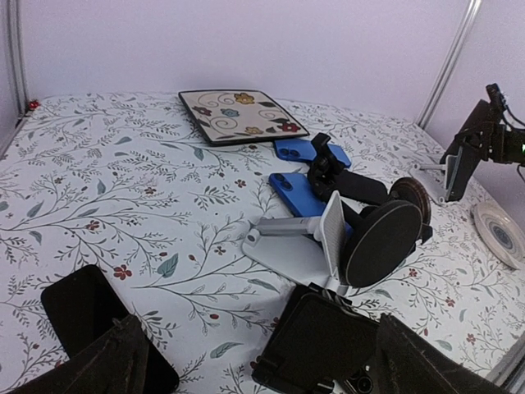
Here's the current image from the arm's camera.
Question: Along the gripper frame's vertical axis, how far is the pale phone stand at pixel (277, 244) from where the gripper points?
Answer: 0.104 metres down.

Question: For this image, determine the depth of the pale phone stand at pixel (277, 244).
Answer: Approx. 0.321 metres.

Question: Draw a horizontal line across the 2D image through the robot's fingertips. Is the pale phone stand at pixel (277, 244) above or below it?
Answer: Above.

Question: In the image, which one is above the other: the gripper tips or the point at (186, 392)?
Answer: The gripper tips.

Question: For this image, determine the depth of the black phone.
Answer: Approx. 0.208 metres.

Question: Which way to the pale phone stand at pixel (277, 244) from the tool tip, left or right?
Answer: Right.

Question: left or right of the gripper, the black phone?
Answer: Left.

